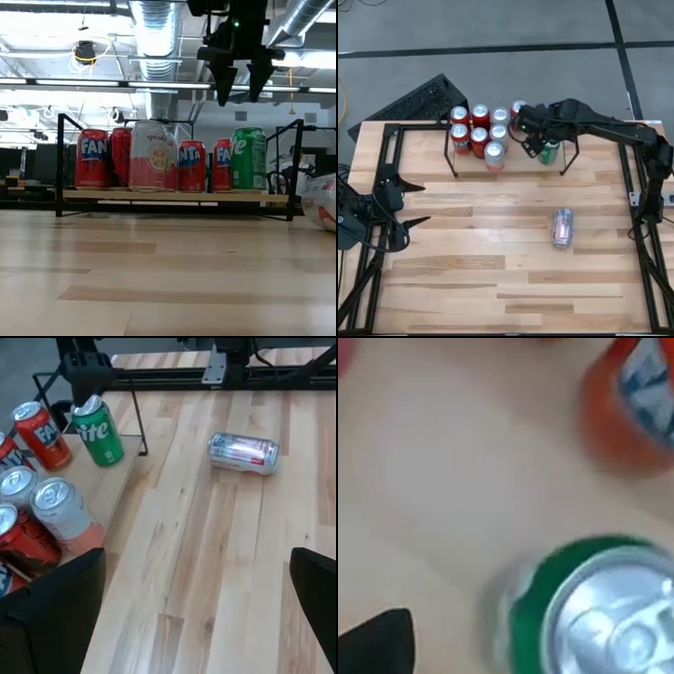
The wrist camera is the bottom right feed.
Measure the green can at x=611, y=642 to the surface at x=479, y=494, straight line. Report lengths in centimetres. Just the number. 12.5
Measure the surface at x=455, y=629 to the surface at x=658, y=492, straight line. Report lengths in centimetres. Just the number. 12.1
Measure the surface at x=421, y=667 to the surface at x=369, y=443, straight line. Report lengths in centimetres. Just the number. 10.4
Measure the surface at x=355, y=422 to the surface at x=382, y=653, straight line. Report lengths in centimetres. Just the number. 20.3
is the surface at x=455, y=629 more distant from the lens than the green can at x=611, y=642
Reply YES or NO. YES.
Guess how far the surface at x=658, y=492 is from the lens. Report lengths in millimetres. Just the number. 295
